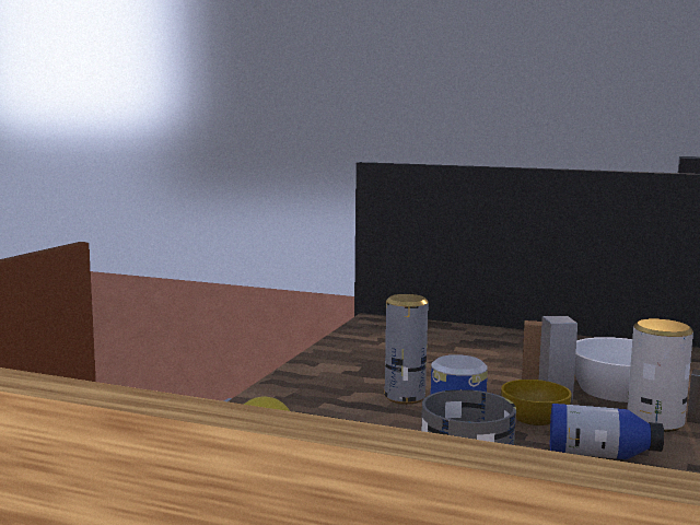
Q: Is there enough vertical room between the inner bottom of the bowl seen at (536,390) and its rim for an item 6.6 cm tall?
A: No
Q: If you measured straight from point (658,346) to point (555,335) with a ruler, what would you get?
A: ~13.1 cm
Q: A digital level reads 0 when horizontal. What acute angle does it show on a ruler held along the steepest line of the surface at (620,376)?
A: ~78°
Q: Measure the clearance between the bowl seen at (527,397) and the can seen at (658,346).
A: ~7.0 cm
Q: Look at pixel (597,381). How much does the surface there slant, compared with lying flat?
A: ~71°
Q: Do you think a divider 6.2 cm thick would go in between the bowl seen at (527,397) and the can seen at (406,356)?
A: Yes
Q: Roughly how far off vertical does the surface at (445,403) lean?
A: ~0°
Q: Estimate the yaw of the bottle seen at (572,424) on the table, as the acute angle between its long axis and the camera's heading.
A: ~78°
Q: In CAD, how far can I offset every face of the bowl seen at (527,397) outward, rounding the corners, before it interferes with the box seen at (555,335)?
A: ~1.1 cm
